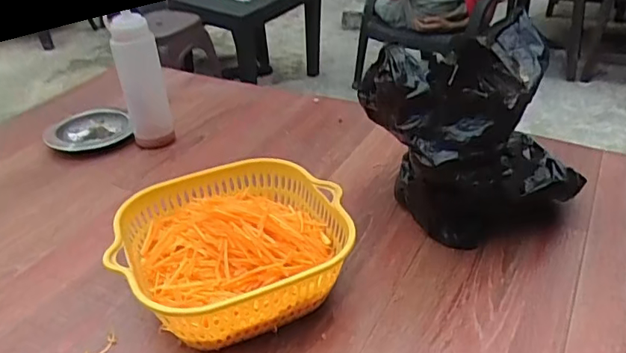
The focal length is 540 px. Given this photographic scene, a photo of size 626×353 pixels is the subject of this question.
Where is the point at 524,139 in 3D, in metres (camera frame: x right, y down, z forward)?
(0.213, -0.037, 0.545)

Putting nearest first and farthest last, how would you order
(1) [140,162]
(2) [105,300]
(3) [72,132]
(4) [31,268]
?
(2) [105,300] → (4) [31,268] → (1) [140,162] → (3) [72,132]

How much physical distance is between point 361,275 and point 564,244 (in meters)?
0.18

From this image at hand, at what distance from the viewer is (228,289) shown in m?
0.40

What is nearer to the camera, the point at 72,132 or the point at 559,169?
the point at 559,169

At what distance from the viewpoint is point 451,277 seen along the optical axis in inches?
17.89

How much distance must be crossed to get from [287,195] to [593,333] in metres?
0.27

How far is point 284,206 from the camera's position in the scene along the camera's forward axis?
0.49 meters

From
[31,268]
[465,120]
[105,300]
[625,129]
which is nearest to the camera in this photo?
[465,120]

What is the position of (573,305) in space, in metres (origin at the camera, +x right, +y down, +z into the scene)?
(0.201, 0.099, 0.417)

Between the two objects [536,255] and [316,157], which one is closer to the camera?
[536,255]

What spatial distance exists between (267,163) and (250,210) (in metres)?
0.09

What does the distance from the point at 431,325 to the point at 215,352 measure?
0.536 feet

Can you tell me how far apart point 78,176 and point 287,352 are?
383mm

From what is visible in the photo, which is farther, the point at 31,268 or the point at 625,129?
the point at 625,129

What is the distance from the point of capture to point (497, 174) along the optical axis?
42.7 cm

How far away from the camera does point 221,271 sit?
1.349 ft

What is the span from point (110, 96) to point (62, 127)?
0.504 ft

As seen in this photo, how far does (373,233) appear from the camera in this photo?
508 millimetres

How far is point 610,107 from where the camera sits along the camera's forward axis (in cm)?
226.8

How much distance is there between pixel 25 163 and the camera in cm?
66.3

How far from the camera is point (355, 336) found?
408 mm

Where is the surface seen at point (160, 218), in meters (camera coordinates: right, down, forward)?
(-0.134, 0.037, 0.476)
